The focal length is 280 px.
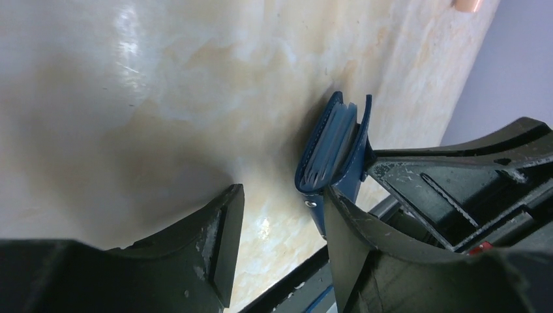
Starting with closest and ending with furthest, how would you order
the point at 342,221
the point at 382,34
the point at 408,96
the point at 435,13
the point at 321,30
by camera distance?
the point at 342,221
the point at 321,30
the point at 382,34
the point at 435,13
the point at 408,96

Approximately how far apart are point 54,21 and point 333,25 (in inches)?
5.20

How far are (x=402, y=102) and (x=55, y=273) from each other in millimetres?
336

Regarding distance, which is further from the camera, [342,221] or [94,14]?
[342,221]

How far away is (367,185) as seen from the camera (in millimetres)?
337

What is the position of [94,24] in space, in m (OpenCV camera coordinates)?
(-0.051, -0.036, 0.077)

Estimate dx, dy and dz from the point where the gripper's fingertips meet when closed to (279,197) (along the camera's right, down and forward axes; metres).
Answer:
(-0.001, 0.008, 0.040)

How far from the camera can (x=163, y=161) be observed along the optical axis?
0.360ft

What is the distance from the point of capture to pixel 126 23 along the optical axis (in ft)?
0.269

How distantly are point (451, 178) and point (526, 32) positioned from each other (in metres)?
0.608

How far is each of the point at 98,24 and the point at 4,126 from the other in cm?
3.6

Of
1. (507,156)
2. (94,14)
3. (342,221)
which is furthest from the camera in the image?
(507,156)

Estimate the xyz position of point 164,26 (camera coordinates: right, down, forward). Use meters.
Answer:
(-0.038, -0.042, 0.091)

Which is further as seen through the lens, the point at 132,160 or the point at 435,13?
the point at 435,13

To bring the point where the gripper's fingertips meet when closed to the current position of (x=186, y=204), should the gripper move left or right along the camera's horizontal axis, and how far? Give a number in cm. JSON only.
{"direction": "left", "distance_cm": 4.3}

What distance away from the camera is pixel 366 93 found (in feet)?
0.760

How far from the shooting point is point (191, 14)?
9.6 centimetres

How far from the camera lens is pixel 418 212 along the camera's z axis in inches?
7.70

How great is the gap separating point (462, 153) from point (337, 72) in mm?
105

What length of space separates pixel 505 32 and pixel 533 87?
0.128 meters

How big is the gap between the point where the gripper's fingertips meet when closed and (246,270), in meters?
0.078

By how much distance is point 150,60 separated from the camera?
0.092 metres

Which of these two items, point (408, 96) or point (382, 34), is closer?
point (382, 34)

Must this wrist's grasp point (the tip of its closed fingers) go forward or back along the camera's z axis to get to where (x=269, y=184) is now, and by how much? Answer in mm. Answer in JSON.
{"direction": "forward", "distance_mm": 24}

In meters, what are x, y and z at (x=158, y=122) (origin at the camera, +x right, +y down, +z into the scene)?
(-0.045, -0.012, 0.102)

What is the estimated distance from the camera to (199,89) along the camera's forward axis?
0.360 ft

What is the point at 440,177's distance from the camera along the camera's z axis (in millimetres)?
189
